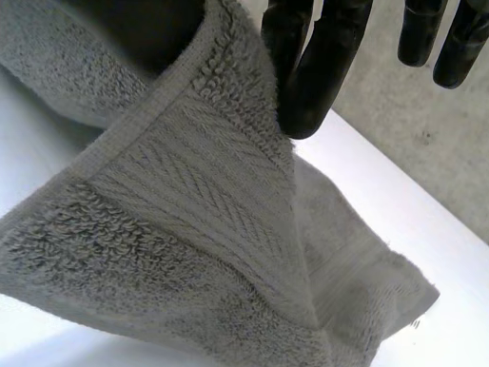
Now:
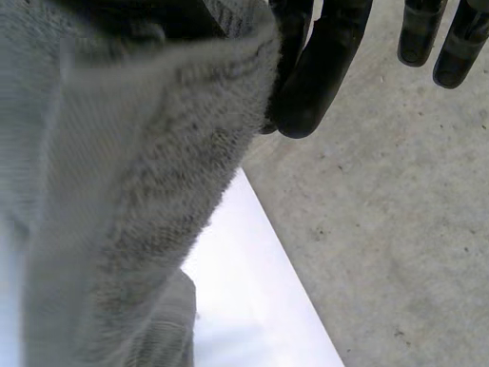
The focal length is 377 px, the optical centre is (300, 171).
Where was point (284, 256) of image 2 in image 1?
[398, 169]
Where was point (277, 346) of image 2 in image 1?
[435, 246]
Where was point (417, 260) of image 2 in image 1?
out of view
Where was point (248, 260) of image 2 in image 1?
[375, 180]
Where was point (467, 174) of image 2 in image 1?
out of view
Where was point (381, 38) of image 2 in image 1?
out of view
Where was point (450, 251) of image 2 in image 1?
out of view
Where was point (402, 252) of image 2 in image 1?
out of view
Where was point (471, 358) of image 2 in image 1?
out of view
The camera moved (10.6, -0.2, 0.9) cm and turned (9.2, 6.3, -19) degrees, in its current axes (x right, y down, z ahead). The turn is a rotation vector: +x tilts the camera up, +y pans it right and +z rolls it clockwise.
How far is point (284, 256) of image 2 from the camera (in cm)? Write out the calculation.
Match in image 1: (398, 169)
Lens distortion: small
Corrected for the turn = (398, 169) rotated by (-9.2, -6.3, 19) degrees = (342, 254)
Parallax in x = 342 - 284 = 58 px
Pixels from centre = 342 - 300 = 42 px
Depth = (focal length * move right - pixels from centre * move ahead) / parallax = (377 * 10.6 - 42 * 0.9) / 58 = (3996.2 - 37.8) / 58 = 3958.4 / 58 = 68.2 cm
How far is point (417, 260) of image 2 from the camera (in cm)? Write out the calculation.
Match in image 1: out of view, so can't triangulate
Estimated depth: about 58.2 cm
